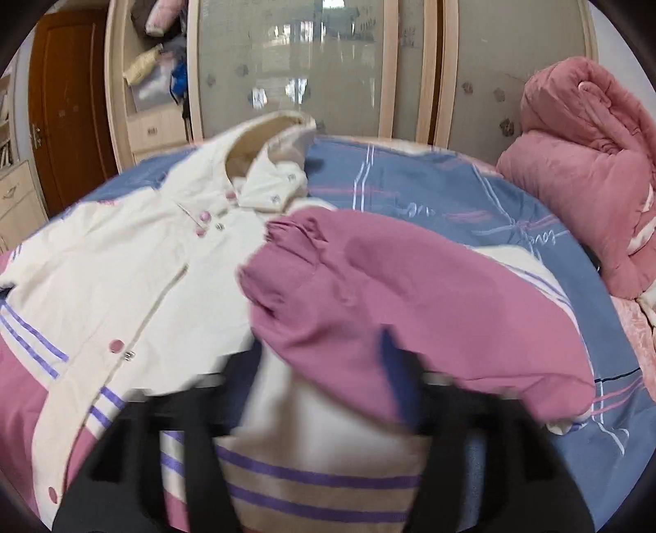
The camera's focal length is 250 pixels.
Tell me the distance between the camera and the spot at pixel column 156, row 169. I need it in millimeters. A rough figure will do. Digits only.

555

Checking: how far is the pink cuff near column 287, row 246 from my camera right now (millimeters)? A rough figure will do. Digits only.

143

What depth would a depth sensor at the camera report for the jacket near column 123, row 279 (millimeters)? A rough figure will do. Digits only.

219

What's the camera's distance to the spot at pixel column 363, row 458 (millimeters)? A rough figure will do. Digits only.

100

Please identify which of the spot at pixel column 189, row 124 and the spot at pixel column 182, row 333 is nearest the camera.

spot at pixel column 182, row 333

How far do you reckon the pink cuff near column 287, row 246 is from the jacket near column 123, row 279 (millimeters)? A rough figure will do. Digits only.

222

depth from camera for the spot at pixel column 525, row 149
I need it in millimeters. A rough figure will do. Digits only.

486

